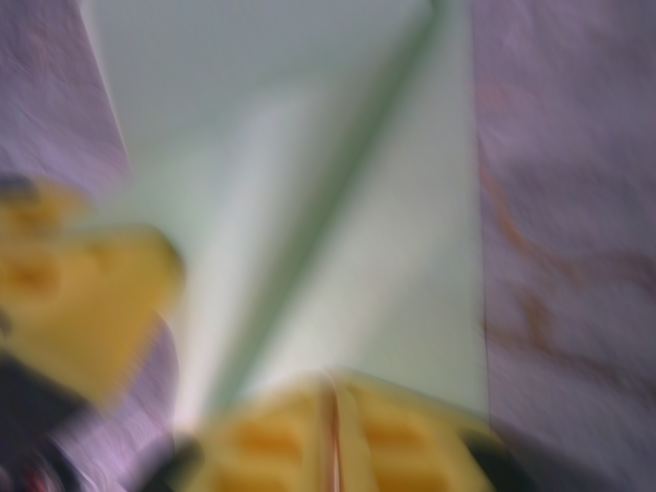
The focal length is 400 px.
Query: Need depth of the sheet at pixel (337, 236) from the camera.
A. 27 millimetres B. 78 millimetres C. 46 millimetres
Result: B
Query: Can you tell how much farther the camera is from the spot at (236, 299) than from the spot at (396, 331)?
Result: 21 millimetres
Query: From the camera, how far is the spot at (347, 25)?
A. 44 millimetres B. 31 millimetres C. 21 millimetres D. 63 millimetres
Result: D
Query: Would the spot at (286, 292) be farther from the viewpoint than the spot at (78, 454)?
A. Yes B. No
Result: B
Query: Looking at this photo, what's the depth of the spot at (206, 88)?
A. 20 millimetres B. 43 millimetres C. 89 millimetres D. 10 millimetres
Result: C
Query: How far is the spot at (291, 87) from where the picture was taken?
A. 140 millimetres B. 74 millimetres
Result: B
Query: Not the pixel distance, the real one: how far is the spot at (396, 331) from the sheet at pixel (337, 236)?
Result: 22 millimetres
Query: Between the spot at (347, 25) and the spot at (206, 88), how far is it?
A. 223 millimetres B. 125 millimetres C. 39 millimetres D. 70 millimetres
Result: C
